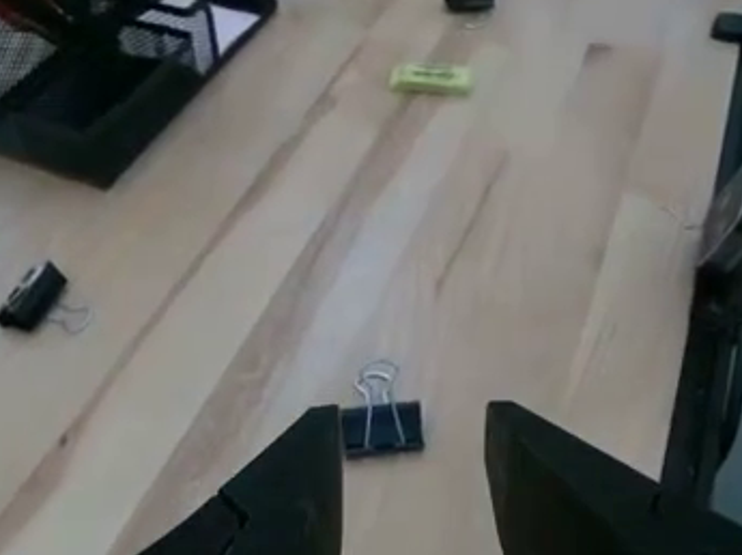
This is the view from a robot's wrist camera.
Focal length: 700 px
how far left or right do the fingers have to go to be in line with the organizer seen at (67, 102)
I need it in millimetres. left: 176 mm
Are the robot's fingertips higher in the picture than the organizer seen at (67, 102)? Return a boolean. false
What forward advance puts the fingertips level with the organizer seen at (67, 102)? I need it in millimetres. ~332 mm
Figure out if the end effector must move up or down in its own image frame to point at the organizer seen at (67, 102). up
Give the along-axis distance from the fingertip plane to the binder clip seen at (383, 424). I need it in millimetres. ~156 mm
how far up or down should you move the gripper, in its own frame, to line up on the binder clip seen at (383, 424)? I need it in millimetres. down: 89 mm
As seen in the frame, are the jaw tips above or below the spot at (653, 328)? below
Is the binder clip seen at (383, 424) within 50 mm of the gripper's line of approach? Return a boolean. false
